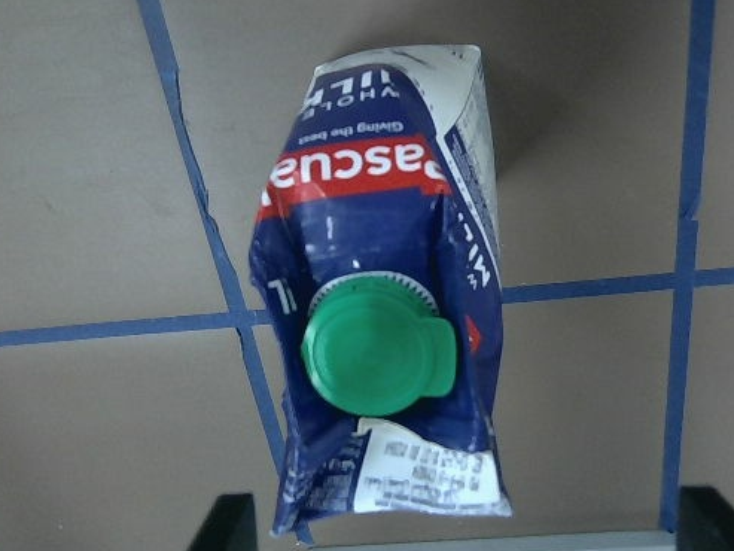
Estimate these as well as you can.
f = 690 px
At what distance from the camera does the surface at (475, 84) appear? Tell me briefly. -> Maybe 275 mm.
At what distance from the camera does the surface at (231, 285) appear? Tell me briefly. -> Maybe 378 mm.
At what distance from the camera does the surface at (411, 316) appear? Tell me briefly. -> Maybe 152 mm.
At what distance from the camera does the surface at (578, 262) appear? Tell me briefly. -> Maybe 348 mm.
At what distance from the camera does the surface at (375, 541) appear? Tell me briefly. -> Maybe 470 mm.
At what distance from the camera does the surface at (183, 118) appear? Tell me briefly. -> Maybe 332 mm.
